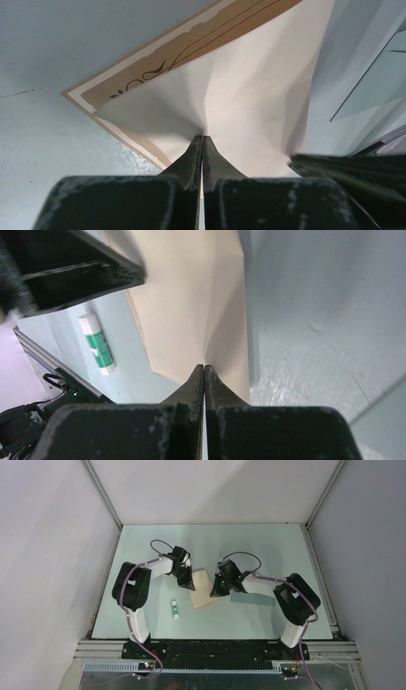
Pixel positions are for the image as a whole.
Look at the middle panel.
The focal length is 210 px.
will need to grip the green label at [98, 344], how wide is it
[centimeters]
about 1.9 cm
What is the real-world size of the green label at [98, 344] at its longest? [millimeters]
about 46 mm
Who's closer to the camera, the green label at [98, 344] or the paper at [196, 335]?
the paper
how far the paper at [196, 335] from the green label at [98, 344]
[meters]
about 0.152 m
